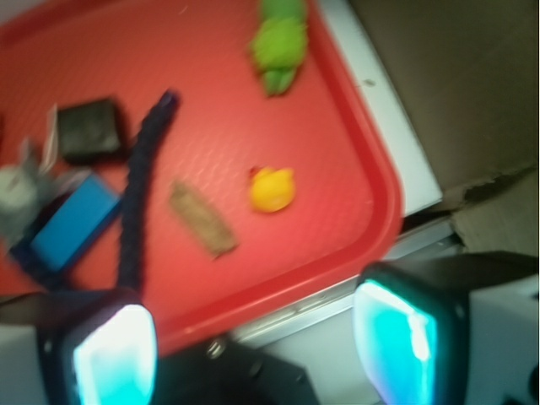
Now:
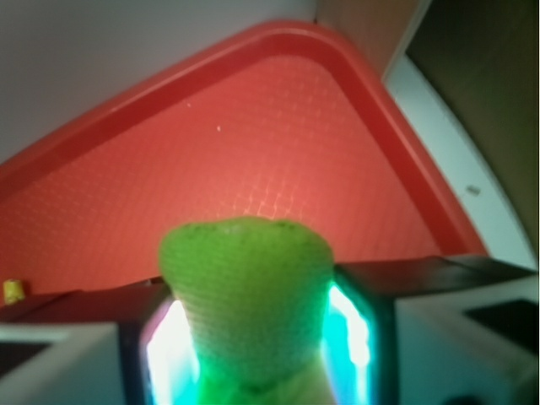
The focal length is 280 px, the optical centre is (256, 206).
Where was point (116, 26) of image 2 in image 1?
out of view
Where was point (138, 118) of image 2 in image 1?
out of view
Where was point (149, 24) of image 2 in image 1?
out of view
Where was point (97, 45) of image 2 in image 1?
out of view
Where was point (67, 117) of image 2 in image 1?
out of view
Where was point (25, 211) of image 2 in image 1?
out of view
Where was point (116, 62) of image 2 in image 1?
out of view
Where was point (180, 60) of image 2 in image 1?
out of view
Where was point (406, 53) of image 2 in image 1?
out of view
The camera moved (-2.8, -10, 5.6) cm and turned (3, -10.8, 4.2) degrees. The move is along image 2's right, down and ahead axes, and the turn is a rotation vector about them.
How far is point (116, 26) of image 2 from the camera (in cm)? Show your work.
Match in image 1: out of view, so can't triangulate
Depth by eye ~ 15.5 cm
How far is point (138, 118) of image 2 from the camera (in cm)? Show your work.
Match in image 1: out of view, so can't triangulate
Depth by eye ~ 20.0 cm
